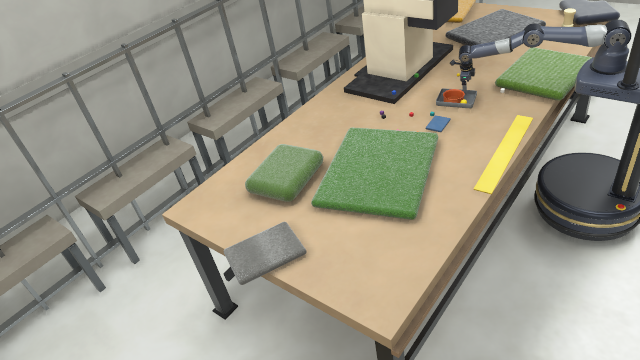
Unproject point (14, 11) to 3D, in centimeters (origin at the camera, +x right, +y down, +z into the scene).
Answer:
(-196.2, -108.2, 307.0)

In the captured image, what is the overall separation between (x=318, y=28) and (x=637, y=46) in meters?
2.709

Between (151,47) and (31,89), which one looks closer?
(31,89)

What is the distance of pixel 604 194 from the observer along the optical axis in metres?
2.710

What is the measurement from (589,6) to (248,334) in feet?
10.086

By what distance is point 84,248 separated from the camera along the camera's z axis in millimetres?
3419

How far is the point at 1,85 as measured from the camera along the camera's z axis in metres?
3.134

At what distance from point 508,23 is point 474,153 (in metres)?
1.440

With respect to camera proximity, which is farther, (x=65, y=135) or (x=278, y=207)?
(x=65, y=135)

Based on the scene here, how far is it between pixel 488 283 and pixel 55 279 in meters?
2.780

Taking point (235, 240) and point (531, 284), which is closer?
point (235, 240)

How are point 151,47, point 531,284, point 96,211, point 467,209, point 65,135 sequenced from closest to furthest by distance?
point 467,209 < point 531,284 < point 96,211 < point 65,135 < point 151,47

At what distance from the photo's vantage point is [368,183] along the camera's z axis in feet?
7.158

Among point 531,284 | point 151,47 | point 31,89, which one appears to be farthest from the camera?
point 151,47

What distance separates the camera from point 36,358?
2.743 meters

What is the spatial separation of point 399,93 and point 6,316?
9.242 ft

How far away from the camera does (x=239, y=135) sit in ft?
14.062

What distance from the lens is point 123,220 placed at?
3.599m

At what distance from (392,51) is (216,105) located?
1544 mm

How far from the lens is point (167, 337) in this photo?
8.917 feet

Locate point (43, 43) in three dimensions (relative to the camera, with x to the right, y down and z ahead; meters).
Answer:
(-1.886, -0.931, 3.259)

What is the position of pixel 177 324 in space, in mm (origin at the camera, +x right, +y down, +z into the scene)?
(-828, 840, 2778)

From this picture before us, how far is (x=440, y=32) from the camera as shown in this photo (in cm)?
342.8
